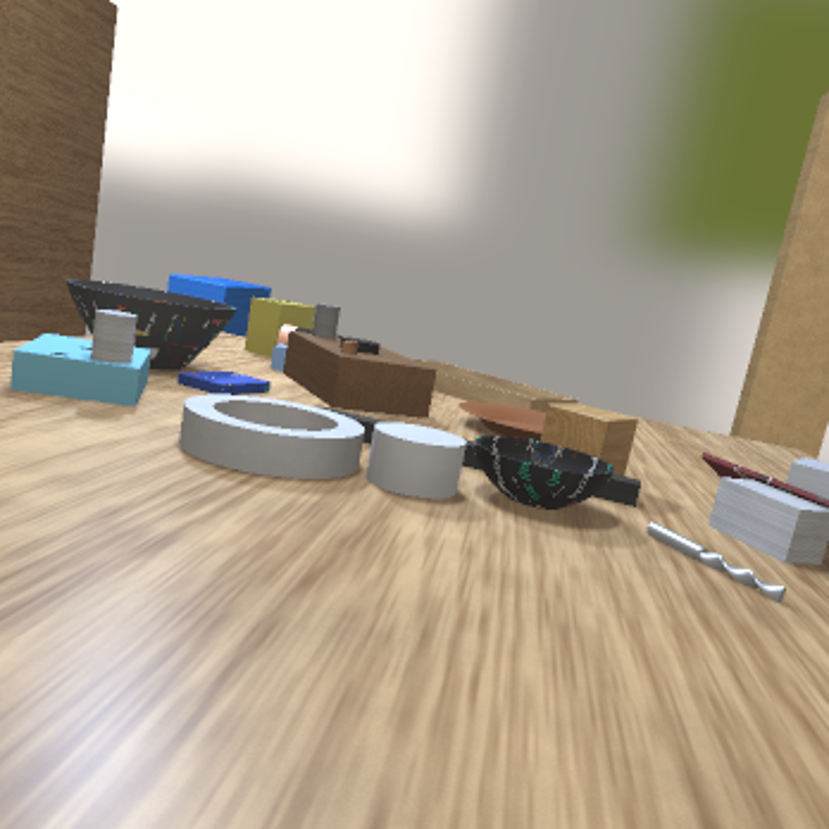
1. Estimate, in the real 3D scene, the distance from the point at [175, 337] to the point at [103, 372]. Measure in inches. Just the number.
6.2
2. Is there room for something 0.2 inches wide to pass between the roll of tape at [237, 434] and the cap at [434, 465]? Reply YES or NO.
YES
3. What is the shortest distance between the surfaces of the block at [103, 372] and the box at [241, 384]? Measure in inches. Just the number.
1.0
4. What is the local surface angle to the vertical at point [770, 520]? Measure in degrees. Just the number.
0
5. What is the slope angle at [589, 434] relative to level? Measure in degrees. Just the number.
90
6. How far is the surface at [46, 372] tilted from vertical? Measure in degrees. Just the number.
0
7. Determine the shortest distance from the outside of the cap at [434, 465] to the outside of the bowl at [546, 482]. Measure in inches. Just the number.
0.3
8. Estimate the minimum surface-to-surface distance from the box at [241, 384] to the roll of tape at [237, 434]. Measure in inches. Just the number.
4.7
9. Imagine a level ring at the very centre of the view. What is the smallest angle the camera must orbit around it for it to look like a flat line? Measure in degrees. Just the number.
9
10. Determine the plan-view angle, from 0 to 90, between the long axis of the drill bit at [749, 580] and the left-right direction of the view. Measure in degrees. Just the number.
64
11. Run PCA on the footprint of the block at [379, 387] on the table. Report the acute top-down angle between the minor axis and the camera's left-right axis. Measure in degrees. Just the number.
25
